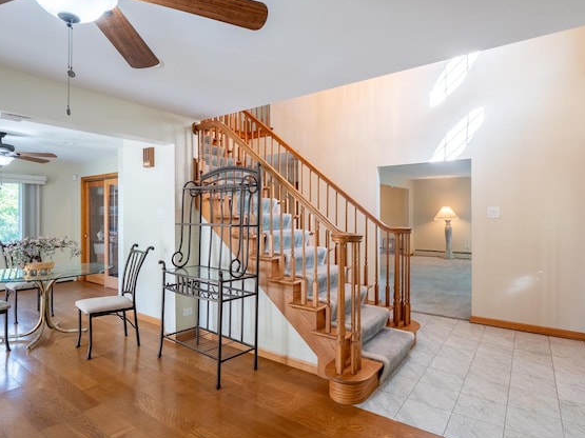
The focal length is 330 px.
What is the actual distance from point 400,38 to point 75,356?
382 cm

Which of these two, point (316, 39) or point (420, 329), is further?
point (420, 329)

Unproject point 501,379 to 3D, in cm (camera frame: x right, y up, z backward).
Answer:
(170, -130, -271)

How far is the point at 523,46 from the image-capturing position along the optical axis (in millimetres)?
3705

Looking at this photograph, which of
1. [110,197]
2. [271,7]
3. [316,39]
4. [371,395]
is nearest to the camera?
[271,7]

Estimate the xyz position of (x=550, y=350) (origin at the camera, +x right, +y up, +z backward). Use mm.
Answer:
(2559, -1295, -3273)

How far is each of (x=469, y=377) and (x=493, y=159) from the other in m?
2.56

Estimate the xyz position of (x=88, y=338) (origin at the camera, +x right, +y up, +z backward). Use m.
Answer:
(-2.19, -1.28, -3.67)

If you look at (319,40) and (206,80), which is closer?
(319,40)

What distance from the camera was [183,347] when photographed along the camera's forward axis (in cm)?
346

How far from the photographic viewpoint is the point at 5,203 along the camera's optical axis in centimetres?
609

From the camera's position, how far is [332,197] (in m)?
5.12

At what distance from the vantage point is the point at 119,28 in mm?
1465

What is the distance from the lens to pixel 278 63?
235cm

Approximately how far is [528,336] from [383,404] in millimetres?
2320

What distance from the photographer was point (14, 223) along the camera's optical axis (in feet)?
20.4

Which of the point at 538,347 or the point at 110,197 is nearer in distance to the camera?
the point at 538,347

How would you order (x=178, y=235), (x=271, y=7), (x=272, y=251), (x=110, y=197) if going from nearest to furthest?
(x=271, y=7)
(x=272, y=251)
(x=178, y=235)
(x=110, y=197)

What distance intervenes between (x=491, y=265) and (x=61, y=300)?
617 cm

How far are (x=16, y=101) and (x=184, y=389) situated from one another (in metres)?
2.54

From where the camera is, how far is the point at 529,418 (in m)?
2.21

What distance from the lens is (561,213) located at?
11.7ft

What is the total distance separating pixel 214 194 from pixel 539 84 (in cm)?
383
